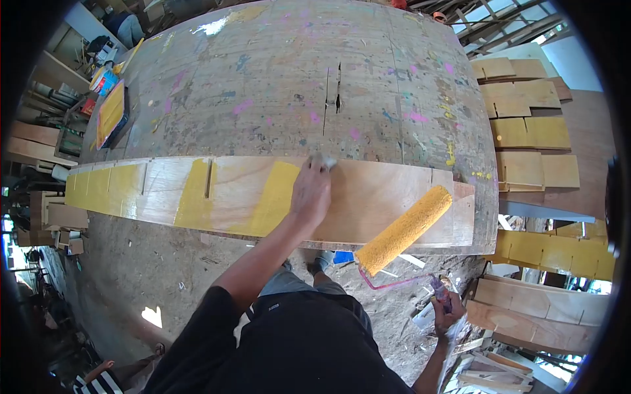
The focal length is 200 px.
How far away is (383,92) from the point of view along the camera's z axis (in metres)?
0.575

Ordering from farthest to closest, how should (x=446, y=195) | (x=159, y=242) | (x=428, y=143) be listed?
(x=159, y=242)
(x=428, y=143)
(x=446, y=195)

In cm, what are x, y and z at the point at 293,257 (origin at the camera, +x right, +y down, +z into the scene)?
(-13.5, 36.6, 138.8)

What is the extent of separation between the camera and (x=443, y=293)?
363mm

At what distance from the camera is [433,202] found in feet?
1.149

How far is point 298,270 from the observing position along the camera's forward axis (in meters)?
1.373

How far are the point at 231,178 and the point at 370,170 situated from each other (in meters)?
0.347

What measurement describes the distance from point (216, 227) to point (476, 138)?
92.1 centimetres

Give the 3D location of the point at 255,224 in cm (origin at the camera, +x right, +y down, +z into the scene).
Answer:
(-13.8, 4.7, 47.0)

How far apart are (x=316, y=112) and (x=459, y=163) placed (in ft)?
1.668

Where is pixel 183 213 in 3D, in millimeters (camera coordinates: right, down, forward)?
(-360, 23, 482)

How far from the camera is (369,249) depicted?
364 mm

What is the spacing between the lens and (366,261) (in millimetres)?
355

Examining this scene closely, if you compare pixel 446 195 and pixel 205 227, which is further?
pixel 205 227

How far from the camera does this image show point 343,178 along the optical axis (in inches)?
18.74

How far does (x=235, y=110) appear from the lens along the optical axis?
587mm

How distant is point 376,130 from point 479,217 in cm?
47.4

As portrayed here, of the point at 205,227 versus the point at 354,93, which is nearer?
the point at 205,227

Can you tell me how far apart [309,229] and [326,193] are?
7.7 cm

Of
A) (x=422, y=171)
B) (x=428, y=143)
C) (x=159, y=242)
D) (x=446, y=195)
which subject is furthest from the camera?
(x=159, y=242)

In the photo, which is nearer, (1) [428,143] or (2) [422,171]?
(2) [422,171]

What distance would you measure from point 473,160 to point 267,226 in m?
0.720

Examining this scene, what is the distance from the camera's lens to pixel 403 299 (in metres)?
1.300
